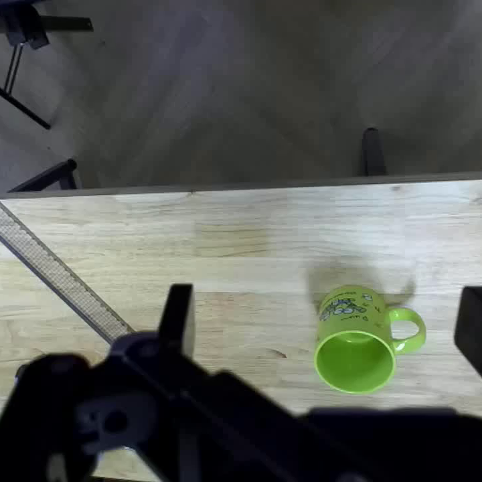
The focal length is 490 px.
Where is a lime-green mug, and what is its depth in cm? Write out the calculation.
Pixel: (357, 350)
Opposite edges: (338, 389), (384, 300)
Size in pixels = √((384 - 338)² + (389 - 300)²) = 100 px
Physical size ≈ 11.6 cm
Depth = focal length × physical size / size in pixels = 490 × 11.6 / 100 = 56.8 cm
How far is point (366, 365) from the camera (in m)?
0.570
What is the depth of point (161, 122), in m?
1.287
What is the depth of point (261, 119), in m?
1.234
